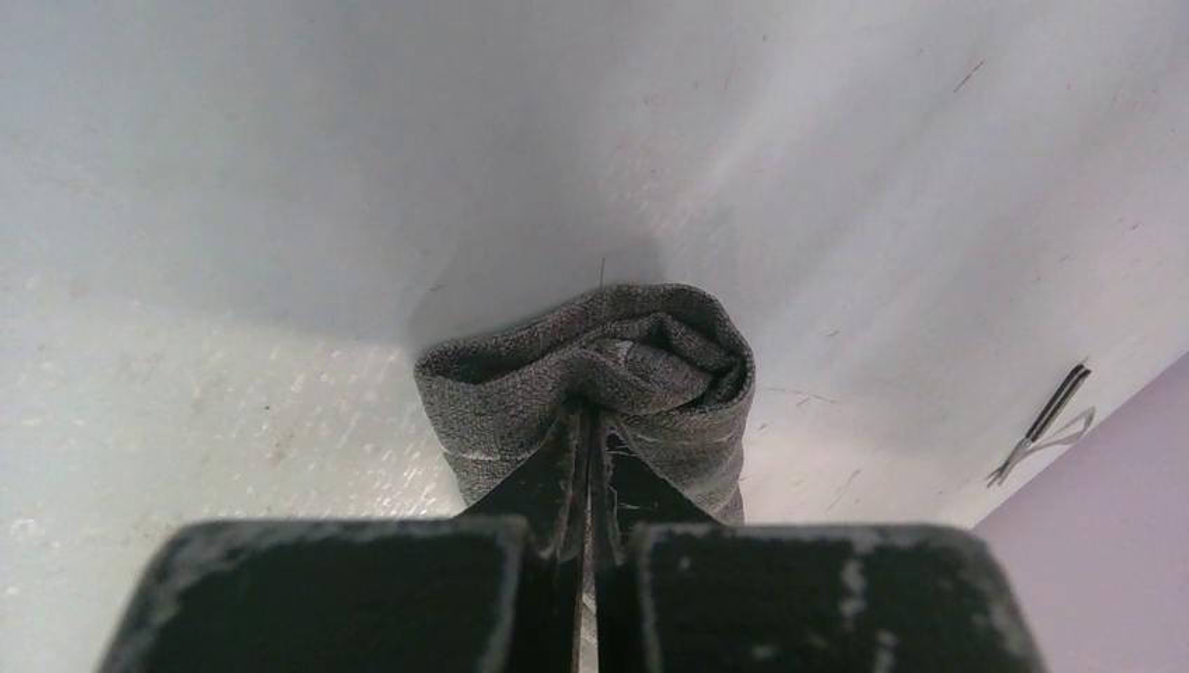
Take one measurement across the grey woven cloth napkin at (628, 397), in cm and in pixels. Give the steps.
Physical size ~ 7.6 cm
Edge pixels: (417, 382), (749, 407)
Size in pixels = sqrt((749 - 417)**2 + (407 - 382)**2) = 333 px
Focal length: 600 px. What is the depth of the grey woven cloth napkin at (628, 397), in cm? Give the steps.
Depth = focal length * physical size / size in pixels = 600 * 7.6 / 333 = 13.7 cm
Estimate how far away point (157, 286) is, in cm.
9.1
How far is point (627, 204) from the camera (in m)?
0.126
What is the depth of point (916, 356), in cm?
27.1
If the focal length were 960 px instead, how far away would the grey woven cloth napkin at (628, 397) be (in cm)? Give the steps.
Depth = focal length * physical size / size in pixels = 960 * 7.6 / 333 = 21.9 cm
